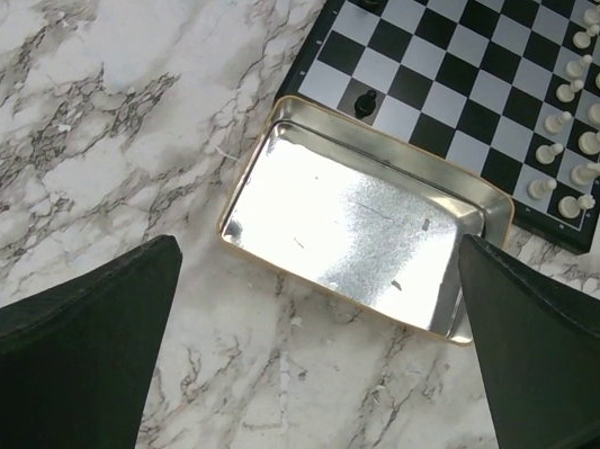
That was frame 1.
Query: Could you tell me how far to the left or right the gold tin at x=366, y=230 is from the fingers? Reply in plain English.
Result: Measured sideways from the fingers, the position of the gold tin at x=366, y=230 is 1.1 inches right.
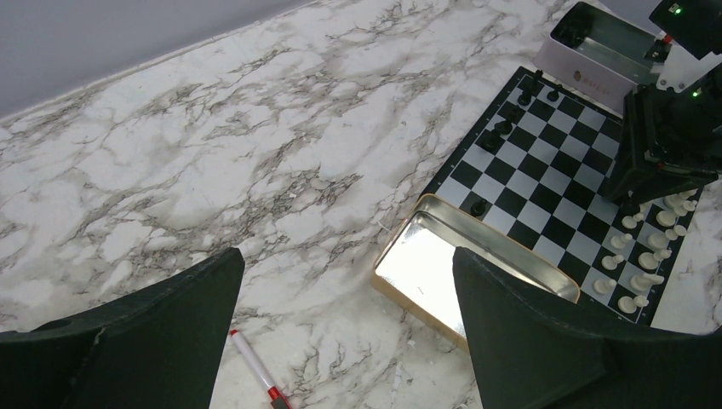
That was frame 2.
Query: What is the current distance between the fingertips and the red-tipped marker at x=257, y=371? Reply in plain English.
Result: Straight-line range from the fingertips to the red-tipped marker at x=257, y=371: 11.2 inches.
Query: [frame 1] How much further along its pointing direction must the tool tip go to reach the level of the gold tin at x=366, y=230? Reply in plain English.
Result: Looking down the gripper's axis, the fingertips are behind the gold tin at x=366, y=230 by 5.3 inches.
